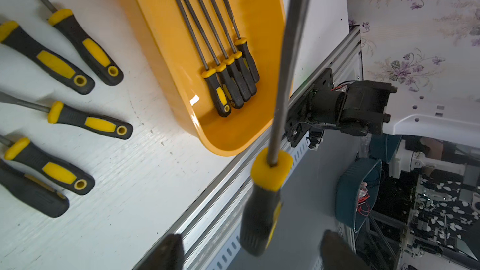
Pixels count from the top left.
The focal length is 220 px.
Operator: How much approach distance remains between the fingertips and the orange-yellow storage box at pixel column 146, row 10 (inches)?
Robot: It's 4.3 inches.
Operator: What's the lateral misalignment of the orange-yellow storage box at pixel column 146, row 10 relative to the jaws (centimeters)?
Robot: About 7.6 centimeters to the left, I think.
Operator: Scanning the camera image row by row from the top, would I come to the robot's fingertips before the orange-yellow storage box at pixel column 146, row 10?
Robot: No.
